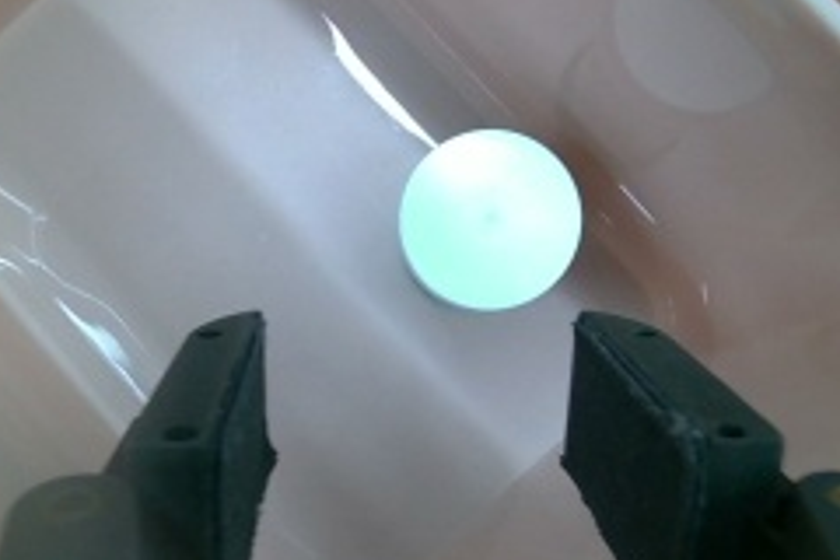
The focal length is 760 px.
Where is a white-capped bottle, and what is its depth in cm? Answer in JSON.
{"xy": [491, 222], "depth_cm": 16.7}
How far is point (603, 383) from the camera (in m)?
0.09
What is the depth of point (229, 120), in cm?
22.6
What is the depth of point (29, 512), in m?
0.07
